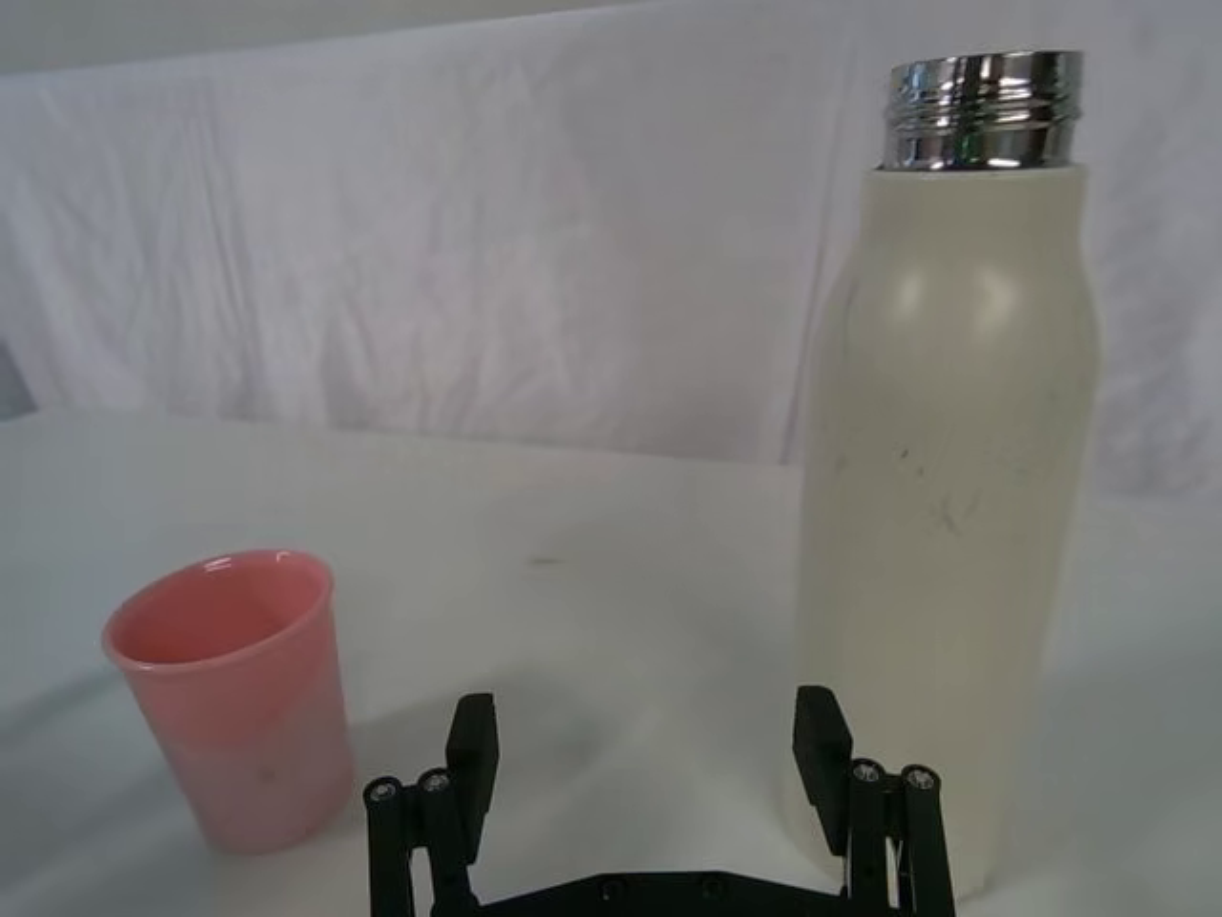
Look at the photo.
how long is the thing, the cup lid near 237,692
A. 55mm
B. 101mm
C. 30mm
B. 101mm

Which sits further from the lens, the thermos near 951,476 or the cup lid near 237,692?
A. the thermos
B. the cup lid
B. the cup lid

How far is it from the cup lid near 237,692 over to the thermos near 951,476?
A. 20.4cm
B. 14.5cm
A. 20.4cm

